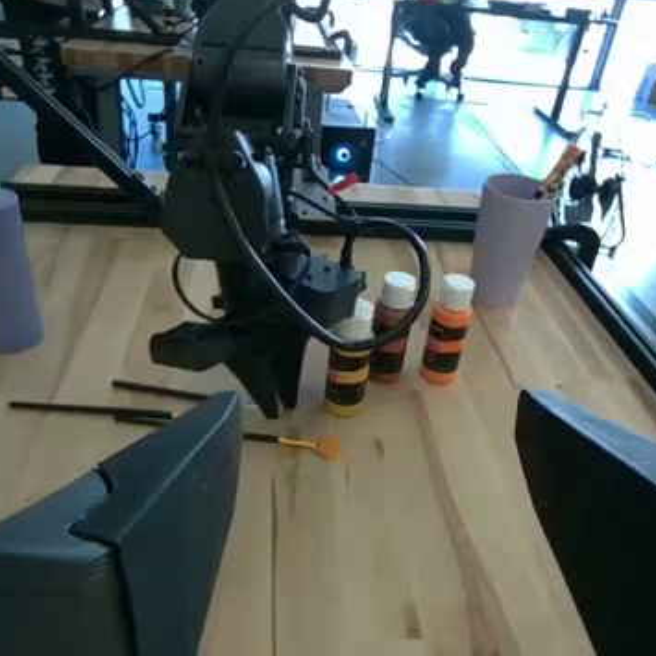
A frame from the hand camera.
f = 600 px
In this gripper camera view, is the purple cup @ (514, 215) too wide to fit between fingers that open to 0.1 meters? Reply YES or NO.
NO
Toward the purple cup @ (514, 215), how far does the orange bottle @ (453, 307) need to go in each camera direction: left/right, up/down, forward/back?
right by 0.082 meters, up by 0.095 meters, forward by 0.102 meters
